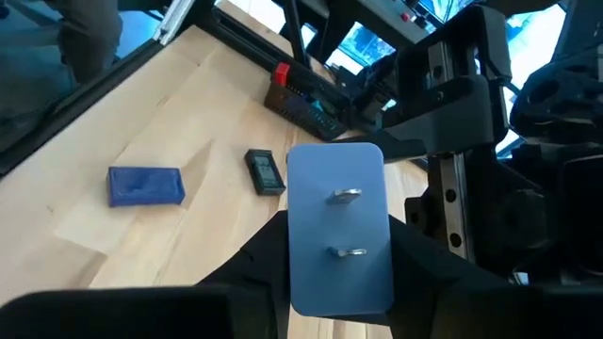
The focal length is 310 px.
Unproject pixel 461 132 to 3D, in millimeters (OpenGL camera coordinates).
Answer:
(76, 18, -151)

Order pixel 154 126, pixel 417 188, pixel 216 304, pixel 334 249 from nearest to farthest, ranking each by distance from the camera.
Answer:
pixel 216 304 < pixel 334 249 < pixel 154 126 < pixel 417 188

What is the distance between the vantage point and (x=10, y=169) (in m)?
0.242

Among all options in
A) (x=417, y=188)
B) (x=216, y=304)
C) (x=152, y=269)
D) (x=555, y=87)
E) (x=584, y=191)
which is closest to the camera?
(x=216, y=304)

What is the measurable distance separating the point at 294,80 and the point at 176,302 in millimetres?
593

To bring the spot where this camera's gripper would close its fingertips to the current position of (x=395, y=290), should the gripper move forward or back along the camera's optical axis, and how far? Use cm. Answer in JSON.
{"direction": "back", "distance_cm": 3.0}

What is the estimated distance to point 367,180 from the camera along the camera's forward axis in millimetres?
86

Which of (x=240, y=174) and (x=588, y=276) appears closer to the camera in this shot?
(x=588, y=276)

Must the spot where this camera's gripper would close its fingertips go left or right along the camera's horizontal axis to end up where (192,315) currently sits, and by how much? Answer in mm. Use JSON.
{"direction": "left", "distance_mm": 24}

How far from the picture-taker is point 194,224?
294mm

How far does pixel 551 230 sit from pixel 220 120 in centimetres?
37.0

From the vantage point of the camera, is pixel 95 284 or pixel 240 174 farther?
pixel 240 174

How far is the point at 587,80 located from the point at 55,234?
0.344 meters

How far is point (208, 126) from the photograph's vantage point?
0.391 metres

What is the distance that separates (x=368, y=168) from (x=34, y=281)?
24.6 cm

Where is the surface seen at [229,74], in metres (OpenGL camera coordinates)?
(-0.128, 0.154, -0.497)

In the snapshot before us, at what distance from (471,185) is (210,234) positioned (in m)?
0.236

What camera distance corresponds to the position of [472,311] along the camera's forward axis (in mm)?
49

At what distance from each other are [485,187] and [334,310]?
0.109m

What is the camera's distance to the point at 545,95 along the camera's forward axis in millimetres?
151

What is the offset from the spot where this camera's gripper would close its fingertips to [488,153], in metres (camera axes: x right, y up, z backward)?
(0.076, 0.026, -0.036)

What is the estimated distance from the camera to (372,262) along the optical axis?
0.081 m

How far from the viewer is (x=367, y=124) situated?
63.1 cm

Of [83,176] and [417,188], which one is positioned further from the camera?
[417,188]

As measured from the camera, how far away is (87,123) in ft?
0.995

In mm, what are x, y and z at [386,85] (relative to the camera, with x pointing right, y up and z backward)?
(164, 175, -634)

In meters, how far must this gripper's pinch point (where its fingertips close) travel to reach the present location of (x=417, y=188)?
0.542
